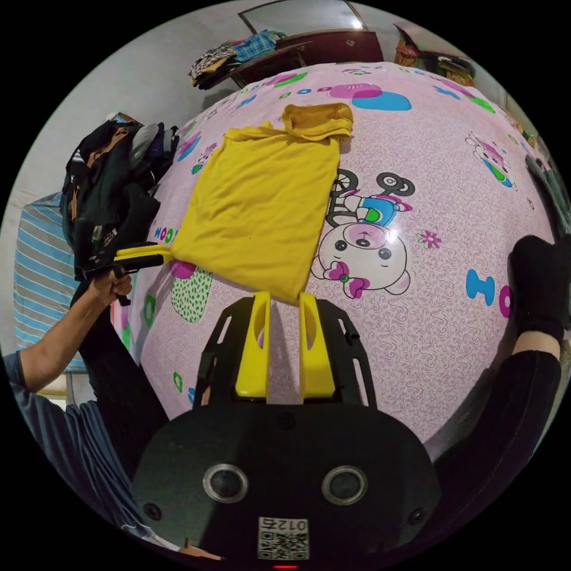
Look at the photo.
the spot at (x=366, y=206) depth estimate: 15.5 centimetres
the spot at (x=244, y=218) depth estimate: 20.9 centimetres
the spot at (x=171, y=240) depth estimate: 31.7 centimetres
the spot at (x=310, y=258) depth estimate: 17.0 centimetres
